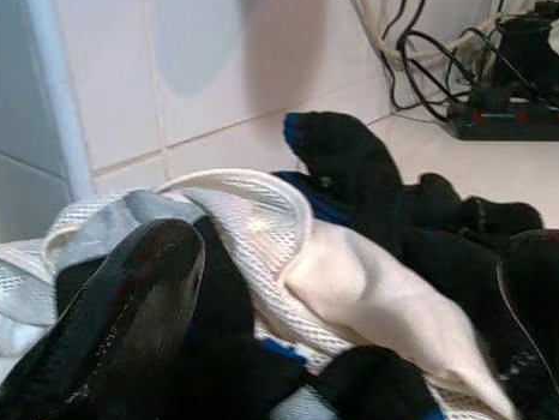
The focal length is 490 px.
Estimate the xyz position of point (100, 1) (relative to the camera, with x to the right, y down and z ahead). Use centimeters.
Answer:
(-9.6, -11.2, 27.0)

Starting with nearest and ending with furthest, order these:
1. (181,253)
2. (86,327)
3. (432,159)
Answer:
(86,327), (181,253), (432,159)

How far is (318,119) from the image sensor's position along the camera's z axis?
0.219 m

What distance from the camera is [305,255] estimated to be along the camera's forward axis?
0.609ft

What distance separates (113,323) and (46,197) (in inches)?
11.03

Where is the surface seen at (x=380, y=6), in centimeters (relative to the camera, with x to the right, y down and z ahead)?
(10.1, -20.3, 48.1)

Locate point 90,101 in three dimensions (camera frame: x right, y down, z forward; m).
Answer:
(-0.106, -0.061, 0.282)

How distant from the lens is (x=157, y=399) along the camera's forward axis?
7.9 cm

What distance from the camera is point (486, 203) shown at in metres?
0.203

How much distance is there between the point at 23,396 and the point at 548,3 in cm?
77.2

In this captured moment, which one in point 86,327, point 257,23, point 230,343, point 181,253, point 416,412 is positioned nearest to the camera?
point 86,327

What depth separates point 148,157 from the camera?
0.323 meters

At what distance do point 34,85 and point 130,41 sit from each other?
0.058 m

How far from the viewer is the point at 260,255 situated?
17.5cm

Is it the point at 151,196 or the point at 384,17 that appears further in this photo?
the point at 384,17

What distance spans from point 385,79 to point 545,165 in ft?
0.645

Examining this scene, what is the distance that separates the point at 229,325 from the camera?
0.151m

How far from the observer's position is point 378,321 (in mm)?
162

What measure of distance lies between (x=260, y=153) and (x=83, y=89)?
0.534ft

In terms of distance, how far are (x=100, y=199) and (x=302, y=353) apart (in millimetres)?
121

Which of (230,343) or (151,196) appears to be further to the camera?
(151,196)

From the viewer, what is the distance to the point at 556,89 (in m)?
0.526

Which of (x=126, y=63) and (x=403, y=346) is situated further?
(x=126, y=63)
